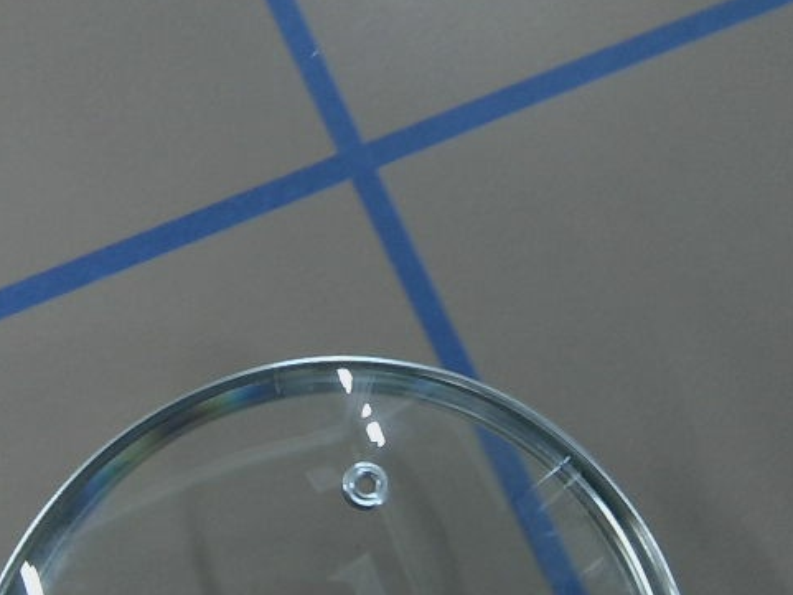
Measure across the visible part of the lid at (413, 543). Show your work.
True span ≈ 16.3 cm
Edges: (22, 543), (653, 543)
Span in the image = 653 - 22 = 631 px
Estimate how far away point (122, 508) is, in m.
0.239
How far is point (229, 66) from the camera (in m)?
0.279
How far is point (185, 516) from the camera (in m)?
0.244
